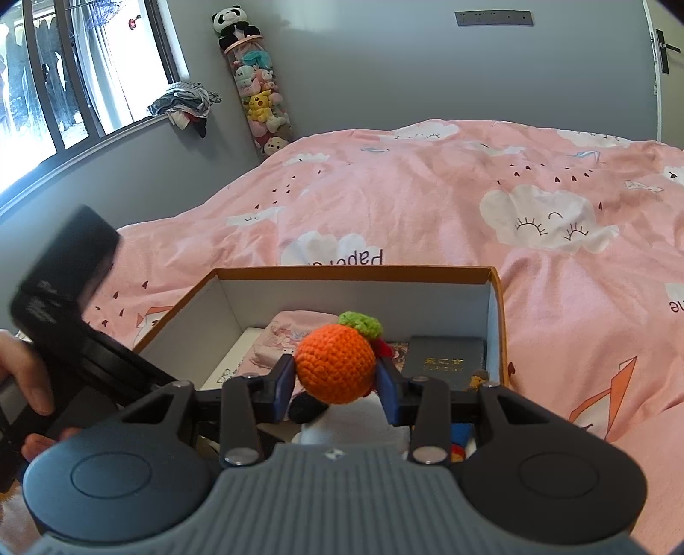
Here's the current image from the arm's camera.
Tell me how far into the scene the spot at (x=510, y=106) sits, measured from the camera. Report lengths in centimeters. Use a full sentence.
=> In camera coordinates, the spot at (x=510, y=106) has a depth of 133.8 cm.
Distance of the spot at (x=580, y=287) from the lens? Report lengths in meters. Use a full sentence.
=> Along the camera's viewing axis, the spot at (x=580, y=287) is 0.252 m out.
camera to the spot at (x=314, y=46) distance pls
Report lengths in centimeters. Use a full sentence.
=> The spot at (x=314, y=46) has a depth from the camera of 156.0 cm.
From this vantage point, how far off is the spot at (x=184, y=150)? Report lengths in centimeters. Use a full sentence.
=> The spot at (x=184, y=150) appears at a camera distance of 151.3 cm.
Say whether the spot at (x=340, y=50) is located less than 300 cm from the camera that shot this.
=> Yes
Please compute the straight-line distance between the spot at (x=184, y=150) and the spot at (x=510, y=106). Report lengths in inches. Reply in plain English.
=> Straight-line distance, the spot at (x=184, y=150) to the spot at (x=510, y=106): 71.1 in.
